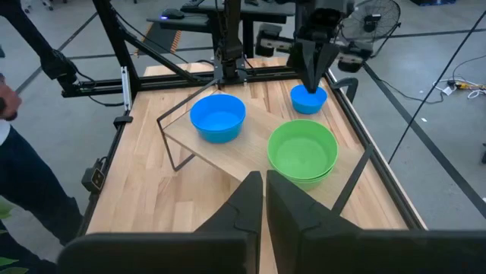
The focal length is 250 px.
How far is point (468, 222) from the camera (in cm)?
138.4
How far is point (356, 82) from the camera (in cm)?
88.5
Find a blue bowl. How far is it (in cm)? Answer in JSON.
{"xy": [218, 111], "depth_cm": 58.4}
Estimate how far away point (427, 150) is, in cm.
176.8
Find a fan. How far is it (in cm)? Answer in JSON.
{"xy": [370, 25], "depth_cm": 257.5}
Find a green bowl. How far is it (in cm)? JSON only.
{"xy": [302, 144], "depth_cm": 47.9}
